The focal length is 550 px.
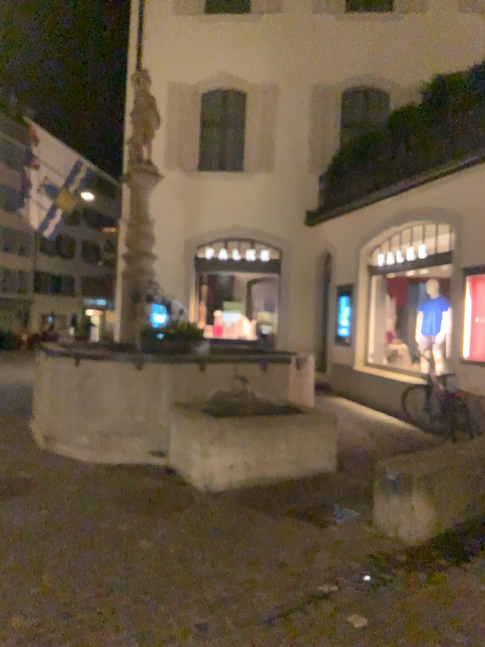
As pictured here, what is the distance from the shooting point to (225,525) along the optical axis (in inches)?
157

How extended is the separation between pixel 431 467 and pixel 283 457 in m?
1.46

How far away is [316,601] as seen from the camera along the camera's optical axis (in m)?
2.98

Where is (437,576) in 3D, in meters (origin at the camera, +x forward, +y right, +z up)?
(3.30, 1.18, -1.56)

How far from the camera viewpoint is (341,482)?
4.90 metres

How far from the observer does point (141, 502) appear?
14.2ft

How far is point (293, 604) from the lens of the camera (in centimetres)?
296

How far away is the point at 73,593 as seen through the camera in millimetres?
3029

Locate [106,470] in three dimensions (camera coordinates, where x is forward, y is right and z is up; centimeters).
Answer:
(493, -122, -138)

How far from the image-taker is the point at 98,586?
311 cm

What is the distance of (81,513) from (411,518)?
2402 millimetres

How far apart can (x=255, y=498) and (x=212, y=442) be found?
23.7 inches

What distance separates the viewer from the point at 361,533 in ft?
12.8

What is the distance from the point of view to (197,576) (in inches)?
128

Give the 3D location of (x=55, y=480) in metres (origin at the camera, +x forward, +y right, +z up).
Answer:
(4.66, -1.59, -1.40)
